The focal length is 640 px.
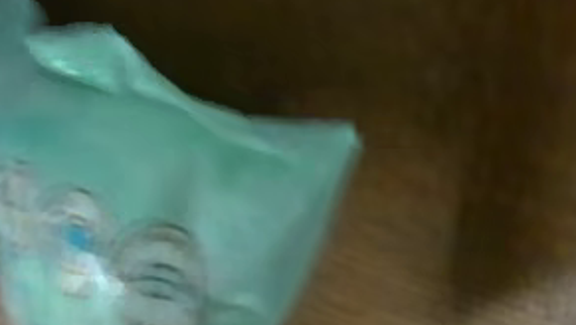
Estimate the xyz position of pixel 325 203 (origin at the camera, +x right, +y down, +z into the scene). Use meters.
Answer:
(0.006, 0.006, 0.098)

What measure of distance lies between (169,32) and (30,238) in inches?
1.69

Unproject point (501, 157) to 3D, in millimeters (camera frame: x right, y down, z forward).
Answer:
(32, -1, 99)

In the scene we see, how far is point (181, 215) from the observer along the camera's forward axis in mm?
96

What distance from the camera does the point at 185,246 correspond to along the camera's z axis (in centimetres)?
9.6

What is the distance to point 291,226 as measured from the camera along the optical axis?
97mm

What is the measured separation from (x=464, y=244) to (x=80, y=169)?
0.204 ft

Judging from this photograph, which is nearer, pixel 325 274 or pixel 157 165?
pixel 157 165

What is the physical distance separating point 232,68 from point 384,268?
43 millimetres

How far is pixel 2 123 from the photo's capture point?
0.331 feet

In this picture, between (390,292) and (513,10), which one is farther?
(390,292)

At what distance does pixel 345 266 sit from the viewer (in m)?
0.115

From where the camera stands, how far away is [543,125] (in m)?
0.095

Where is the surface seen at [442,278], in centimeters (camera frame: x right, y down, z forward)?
(2.6, 1.9, 10.9)

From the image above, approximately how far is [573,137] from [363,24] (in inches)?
1.36

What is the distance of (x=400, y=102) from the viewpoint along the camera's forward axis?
0.335 ft

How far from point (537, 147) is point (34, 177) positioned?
77 mm

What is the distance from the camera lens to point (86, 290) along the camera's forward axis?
0.101 metres

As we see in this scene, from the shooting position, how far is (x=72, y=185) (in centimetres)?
9.8

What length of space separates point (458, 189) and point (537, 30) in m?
0.026
